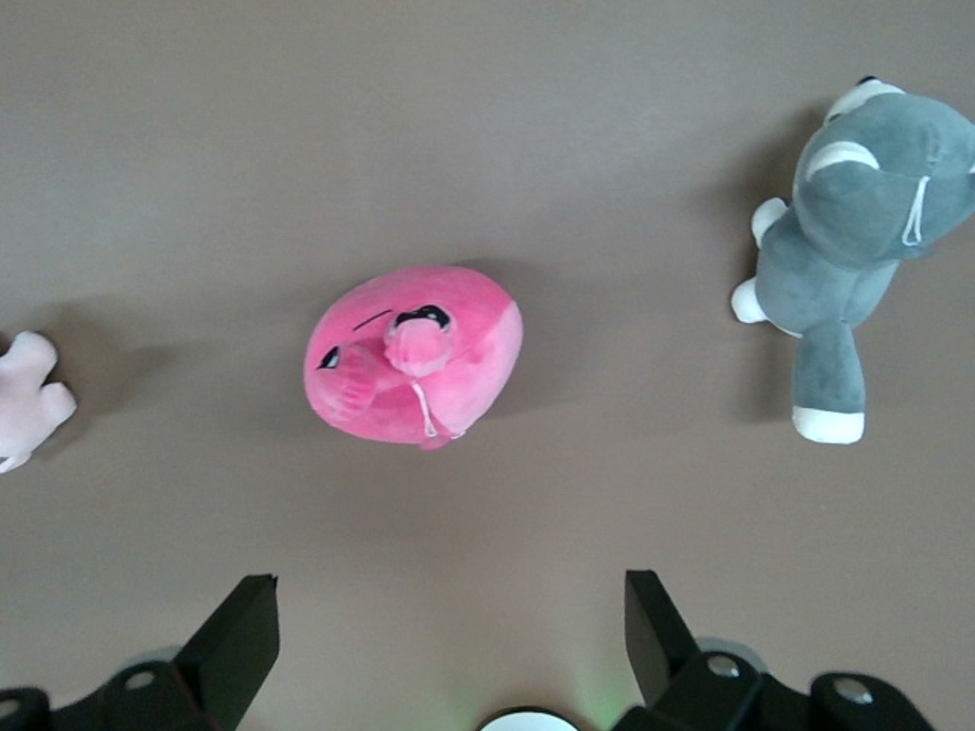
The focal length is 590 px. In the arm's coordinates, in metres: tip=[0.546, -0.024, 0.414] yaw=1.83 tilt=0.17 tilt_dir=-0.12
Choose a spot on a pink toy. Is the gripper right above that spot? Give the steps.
Pink toy: at (412, 357)
Spot straight below the gripper: (497, 338)
Error right in the image ≈ -0.052 m
Error up in the image ≈ 0.007 m (measured in the arm's xy plane; from this camera angle, the point appears below the landing spot)
Image right, in the arm's axes = (cos(yaw), sin(yaw)) = (cos(1.83), sin(1.83)) = (-0.256, 0.967)
Image up, in the arm's axes = (-sin(yaw), cos(yaw)) = (-0.967, -0.256)
Move = error right × image right + error up × image up = -0.052 × (-0.256, 0.967) + 0.007 × (-0.967, -0.256) = (0.007, -0.052) m
Target = tip + move = (0.546, -0.024) + (0.007, -0.052) = (0.553, -0.076) m
Length of the move = √(0.007² + (-0.052)²) = 0.052 m
Lined up (within 0.02 m)? 0.052 ≥ 0.02, so no
